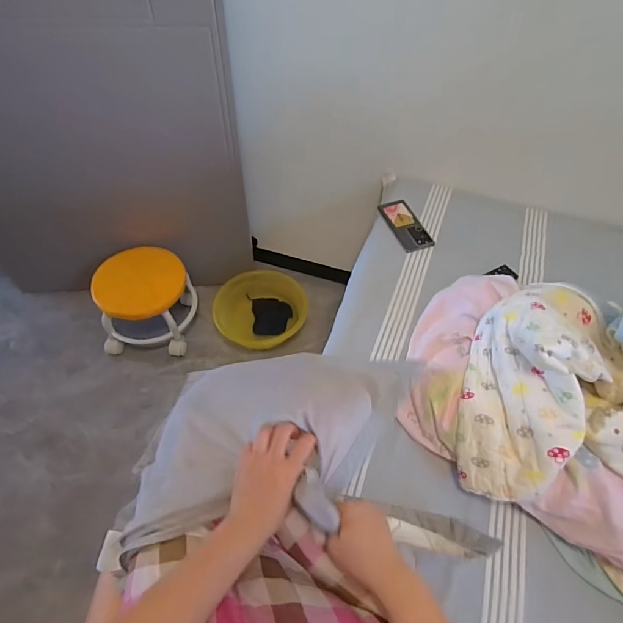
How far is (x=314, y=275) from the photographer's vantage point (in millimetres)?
1577

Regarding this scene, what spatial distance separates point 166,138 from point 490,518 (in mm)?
1137

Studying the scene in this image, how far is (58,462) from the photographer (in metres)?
1.092

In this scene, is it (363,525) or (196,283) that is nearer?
(363,525)

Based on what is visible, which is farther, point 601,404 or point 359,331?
point 359,331

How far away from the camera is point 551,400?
566 mm

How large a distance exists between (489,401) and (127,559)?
1.717ft

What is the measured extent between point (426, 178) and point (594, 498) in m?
1.069

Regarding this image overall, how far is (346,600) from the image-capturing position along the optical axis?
45.1 cm

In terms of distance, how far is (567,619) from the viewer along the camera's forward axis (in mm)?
530

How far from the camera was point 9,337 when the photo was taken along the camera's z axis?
1.289m

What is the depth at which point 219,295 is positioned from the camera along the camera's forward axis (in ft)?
4.352

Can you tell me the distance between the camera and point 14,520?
1.007m

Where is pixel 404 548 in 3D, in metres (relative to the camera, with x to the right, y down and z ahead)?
(0.111, 0.286, 0.498)

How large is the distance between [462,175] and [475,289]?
654 mm

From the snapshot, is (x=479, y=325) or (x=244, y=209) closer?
(x=479, y=325)

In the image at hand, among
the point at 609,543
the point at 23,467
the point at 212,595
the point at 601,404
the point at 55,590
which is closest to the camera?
the point at 212,595

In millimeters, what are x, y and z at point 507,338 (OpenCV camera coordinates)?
(297, 41, 626)

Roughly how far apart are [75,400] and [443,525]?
1.067 meters

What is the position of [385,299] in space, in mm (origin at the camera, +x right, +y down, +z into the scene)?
(152, -24, 849)

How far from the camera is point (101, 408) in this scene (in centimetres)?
118.7

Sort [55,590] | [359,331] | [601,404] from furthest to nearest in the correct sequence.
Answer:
[55,590] → [359,331] → [601,404]

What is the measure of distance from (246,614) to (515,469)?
0.386 meters
